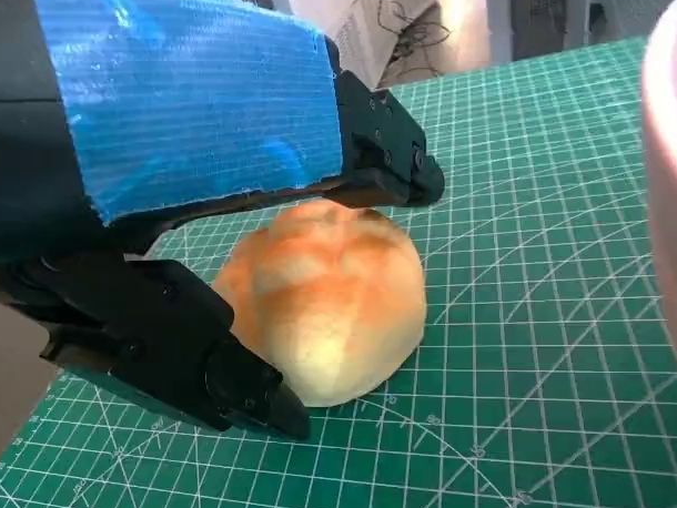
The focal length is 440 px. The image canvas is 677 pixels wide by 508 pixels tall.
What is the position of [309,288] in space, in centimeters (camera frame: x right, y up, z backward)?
(-0.9, -1.1, -13.2)

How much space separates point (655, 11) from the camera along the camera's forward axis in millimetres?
731

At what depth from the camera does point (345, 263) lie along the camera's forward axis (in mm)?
135

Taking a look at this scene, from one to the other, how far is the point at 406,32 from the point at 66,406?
2.642 meters

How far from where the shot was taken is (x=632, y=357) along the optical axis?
13.2cm

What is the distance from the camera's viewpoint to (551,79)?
277 mm

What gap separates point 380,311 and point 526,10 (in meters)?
1.176

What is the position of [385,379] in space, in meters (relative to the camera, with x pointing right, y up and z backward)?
(0.016, -0.043, -0.147)

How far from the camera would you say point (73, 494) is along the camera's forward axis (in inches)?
5.97

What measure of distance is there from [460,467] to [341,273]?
2.58 inches

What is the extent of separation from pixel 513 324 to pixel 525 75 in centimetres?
20.8

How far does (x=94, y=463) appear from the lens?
159 mm

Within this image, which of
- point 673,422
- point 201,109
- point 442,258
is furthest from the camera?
point 442,258

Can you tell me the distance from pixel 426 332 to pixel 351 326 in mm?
43

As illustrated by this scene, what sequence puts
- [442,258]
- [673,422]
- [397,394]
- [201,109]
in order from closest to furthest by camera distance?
[201,109]
[673,422]
[397,394]
[442,258]

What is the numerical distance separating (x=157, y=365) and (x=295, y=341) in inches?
2.15

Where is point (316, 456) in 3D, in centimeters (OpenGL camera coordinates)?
(-0.7, -6.4, -13.7)

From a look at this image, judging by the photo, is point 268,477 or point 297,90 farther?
point 268,477

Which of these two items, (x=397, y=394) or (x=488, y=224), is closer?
(x=397, y=394)

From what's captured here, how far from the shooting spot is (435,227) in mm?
203

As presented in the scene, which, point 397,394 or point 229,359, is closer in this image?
point 229,359

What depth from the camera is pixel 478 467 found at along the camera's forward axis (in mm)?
121

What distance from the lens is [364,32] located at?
6.045 ft
